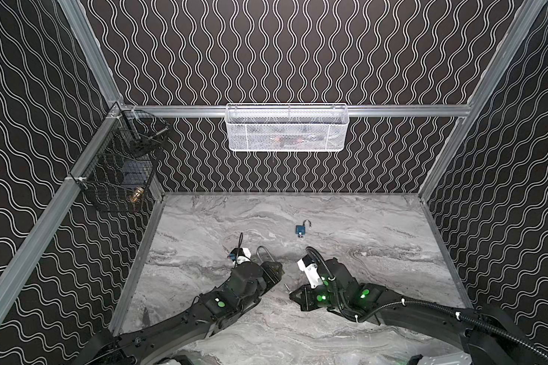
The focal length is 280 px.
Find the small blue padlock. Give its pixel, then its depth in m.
(300, 230), 1.090 m
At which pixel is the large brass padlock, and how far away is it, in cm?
(257, 255), 105.7 cm
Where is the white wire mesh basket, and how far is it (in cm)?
(267, 129), 61.6 cm
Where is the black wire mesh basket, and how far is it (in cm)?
(119, 177), 93.6 cm
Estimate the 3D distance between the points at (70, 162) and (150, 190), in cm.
48.1
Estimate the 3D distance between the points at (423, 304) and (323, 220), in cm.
64.1
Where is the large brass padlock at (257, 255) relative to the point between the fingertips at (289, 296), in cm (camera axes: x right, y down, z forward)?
-11.3, -9.0, 24.1
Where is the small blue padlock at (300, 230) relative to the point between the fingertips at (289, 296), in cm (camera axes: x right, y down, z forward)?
5.4, -18.6, 27.3
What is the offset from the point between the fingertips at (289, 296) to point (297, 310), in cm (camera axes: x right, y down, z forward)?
2.9, 7.2, 8.8
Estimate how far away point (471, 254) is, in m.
0.964
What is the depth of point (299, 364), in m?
0.804
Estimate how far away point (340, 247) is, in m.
1.056
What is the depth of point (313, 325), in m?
0.870
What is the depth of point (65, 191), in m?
0.686
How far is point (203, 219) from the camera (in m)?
1.145
